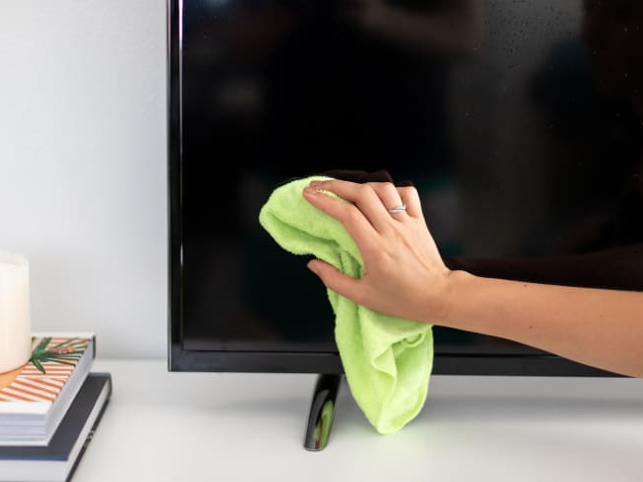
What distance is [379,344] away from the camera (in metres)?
0.67

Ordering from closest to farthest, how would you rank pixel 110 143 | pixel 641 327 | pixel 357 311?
pixel 641 327
pixel 357 311
pixel 110 143

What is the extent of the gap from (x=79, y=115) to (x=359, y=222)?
1.58 feet

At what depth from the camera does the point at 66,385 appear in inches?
27.8

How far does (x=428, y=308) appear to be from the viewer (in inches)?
25.4

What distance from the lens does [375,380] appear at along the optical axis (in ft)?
2.30

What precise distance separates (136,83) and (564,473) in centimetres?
72

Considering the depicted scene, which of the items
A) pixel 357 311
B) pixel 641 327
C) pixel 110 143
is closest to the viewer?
pixel 641 327

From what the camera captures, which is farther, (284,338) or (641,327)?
(284,338)

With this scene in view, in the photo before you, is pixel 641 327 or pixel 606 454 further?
pixel 606 454

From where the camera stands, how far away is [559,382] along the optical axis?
0.93 metres

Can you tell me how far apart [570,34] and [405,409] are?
47 centimetres

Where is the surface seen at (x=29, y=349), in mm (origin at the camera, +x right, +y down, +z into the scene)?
(-338, 126, 744)

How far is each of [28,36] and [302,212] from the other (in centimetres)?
50

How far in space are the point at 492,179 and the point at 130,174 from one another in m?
0.50

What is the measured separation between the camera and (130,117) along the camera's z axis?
2.95ft

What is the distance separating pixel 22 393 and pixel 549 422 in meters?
0.61

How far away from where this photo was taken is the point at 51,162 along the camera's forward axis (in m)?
0.91

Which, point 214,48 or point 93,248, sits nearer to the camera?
point 214,48

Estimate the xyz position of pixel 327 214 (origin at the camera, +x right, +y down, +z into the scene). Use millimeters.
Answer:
(6, -27, 655)

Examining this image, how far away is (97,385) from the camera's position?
2.55 feet

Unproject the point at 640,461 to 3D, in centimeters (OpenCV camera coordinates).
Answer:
(35, 24, 71)

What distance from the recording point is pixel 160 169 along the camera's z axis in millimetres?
909
